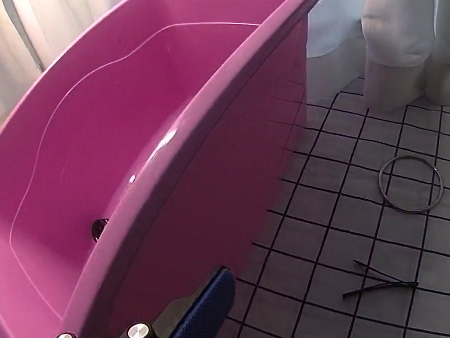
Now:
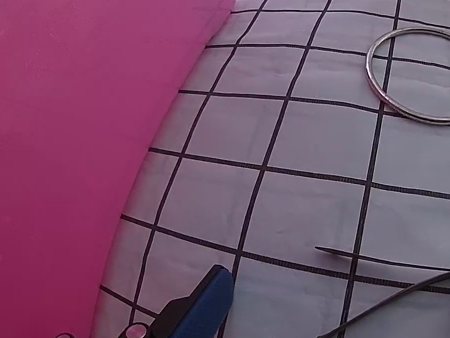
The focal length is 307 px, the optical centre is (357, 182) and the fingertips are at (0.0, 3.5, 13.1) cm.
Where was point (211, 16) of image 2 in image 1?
[291, 129]
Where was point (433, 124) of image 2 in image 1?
[407, 213]
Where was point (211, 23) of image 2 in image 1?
[292, 135]
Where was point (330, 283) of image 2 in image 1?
[354, 277]
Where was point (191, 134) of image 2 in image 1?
[289, 205]
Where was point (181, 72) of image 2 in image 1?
[279, 167]
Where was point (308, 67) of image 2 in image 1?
[349, 176]
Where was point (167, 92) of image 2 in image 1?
[274, 179]
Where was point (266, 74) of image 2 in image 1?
[327, 177]
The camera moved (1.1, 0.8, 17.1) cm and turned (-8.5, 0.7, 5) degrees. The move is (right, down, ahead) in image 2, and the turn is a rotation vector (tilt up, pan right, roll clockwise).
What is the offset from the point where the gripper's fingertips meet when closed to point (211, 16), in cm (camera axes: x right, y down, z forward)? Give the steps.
In image 1: (291, 129)
Lens distortion: too large to triangulate
Depth by eye ≈ 15.6 cm
Right of the camera ≈ -9.2 cm
Down from the camera ≈ -10.4 cm
Offset = (right, down, depth) - fingertips = (-9.2, -10.4, 15.6) - (0.0, 3.5, 13.1) = (-9.2, -13.9, 2.5) cm
If I closed now, would that point be between the fingertips? no
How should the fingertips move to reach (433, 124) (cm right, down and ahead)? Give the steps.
In image 1: (407, 213)
Lens distortion: too large to triangulate
Depth by eye ≈ 14.2 cm
Right of the camera = (x - centre x) * depth / focal length = (433 - 357) * 14.2 / 307 = 3.5 cm
Down from the camera = (y - centre y) * depth / focal length = (124 - 182) * 14.2 / 307 = -2.7 cm
Offset = (right, down, depth) - fingertips = (3.5, -2.7, 14.2) - (0.0, 3.5, 13.1) = (3.5, -6.2, 1.1) cm
If I closed now, would that point be between the fingertips? no
